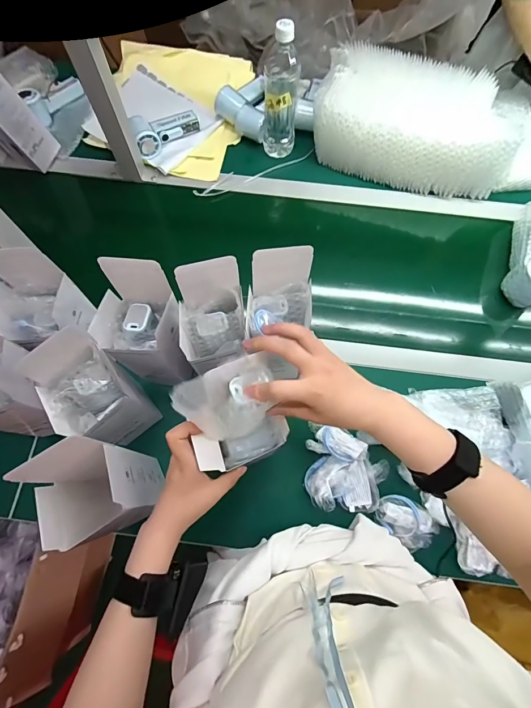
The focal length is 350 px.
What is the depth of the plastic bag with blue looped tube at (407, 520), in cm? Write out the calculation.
Opposite edges: (380, 498), (431, 543)
True size ≈ 9.8 cm
Size in pixels = √((431 − 380)² + (543 − 498)²) = 68 px
Distance from the camera = focal length × true size / size in pixels = 350 × 9.8 / 68 = 50.4 cm
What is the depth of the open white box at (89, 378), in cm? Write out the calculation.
Opposite edges: (45, 340), (128, 444)
True size ≈ 17.1 cm
Size in pixels = √((128 − 45)² + (444 − 340)²) = 133 px
Distance from the camera = focal length × true size / size in pixels = 350 × 17.1 / 133 = 45.0 cm
